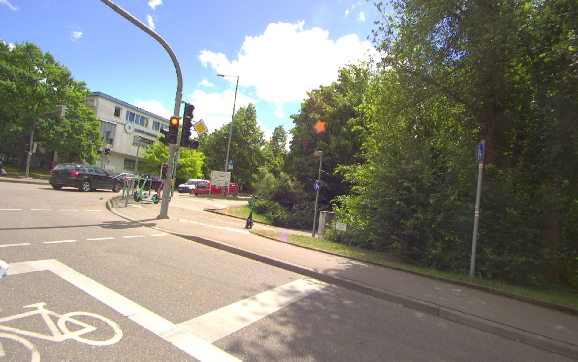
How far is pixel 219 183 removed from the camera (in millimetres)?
24863

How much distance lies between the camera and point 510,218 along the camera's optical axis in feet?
21.9

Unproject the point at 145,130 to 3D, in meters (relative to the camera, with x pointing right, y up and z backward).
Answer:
(-21.22, 7.14, -44.76)

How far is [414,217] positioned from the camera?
7779 millimetres

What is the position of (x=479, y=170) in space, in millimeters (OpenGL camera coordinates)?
(5034, 276, -7935)

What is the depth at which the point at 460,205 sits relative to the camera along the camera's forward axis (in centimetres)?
699

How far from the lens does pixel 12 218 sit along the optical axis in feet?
22.9

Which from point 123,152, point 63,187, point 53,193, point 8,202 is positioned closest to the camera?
point 8,202

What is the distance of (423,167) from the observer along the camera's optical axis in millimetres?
8052

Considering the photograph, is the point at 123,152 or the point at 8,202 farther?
the point at 123,152

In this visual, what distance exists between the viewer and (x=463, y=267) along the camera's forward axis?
754 cm

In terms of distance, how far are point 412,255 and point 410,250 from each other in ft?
0.55

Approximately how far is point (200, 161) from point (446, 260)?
42.3 m

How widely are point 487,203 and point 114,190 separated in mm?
18919

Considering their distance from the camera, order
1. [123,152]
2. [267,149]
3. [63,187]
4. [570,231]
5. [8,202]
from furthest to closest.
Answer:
[123,152] > [267,149] > [63,187] > [570,231] > [8,202]

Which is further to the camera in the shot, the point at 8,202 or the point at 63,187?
the point at 63,187

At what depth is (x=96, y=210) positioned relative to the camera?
10071mm

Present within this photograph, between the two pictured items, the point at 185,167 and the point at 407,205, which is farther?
the point at 185,167

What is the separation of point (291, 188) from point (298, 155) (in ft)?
19.5

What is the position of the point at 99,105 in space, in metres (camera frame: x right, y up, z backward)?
(-23.88, 9.11, -38.11)

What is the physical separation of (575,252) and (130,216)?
14170 mm

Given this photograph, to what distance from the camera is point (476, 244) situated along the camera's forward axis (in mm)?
6254

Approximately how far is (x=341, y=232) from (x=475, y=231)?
6604mm
